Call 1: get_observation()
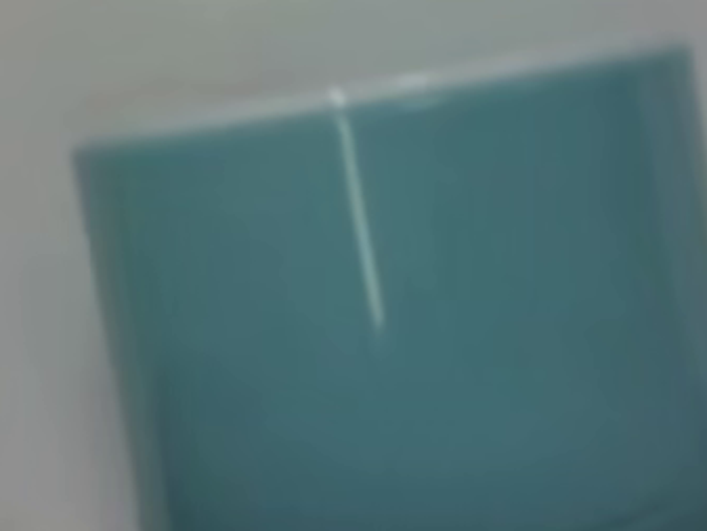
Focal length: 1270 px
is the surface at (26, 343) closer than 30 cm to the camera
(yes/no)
Yes
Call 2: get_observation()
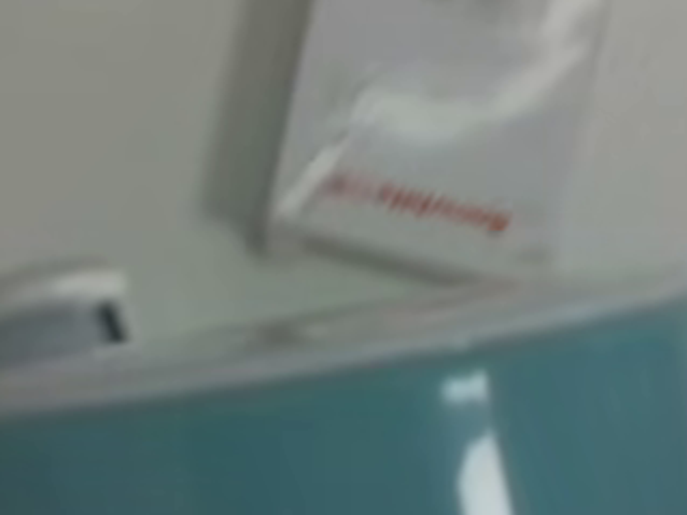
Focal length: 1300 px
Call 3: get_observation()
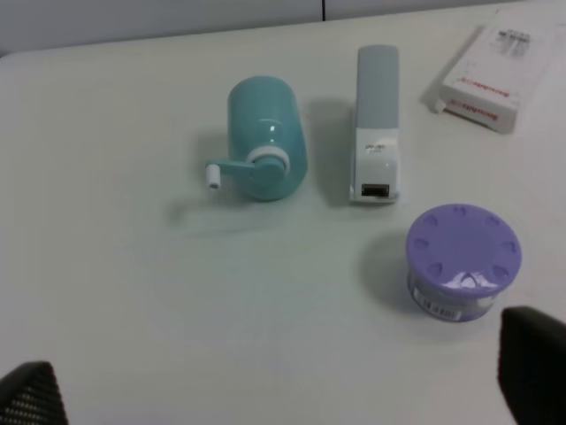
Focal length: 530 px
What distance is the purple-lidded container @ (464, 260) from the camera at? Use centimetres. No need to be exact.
37
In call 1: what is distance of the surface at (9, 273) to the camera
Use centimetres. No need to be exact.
21
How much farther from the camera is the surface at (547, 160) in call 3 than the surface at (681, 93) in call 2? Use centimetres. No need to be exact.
11
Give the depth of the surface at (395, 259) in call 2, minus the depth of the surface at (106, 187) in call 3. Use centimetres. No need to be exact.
-13
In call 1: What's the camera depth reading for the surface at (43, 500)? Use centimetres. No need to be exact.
21
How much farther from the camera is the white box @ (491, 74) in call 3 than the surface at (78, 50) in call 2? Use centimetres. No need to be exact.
14
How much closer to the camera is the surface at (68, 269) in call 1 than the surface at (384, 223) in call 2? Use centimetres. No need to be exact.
16
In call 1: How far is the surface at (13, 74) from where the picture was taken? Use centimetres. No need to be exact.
20
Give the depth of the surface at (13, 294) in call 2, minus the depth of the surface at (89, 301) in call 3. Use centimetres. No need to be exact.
-6
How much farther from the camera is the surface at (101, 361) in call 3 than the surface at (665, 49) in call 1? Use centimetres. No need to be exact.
22
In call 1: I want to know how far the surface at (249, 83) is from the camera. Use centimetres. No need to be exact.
20
